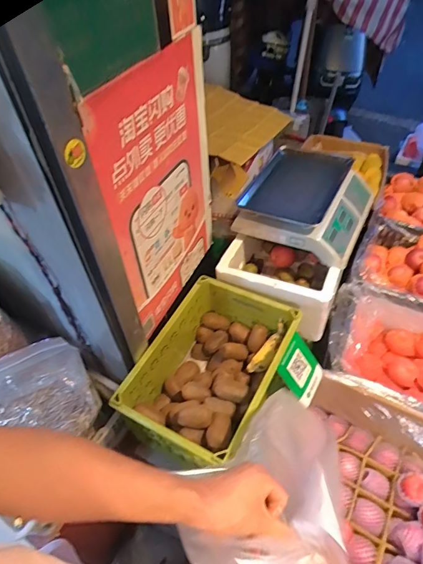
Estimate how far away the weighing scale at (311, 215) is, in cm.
109.6
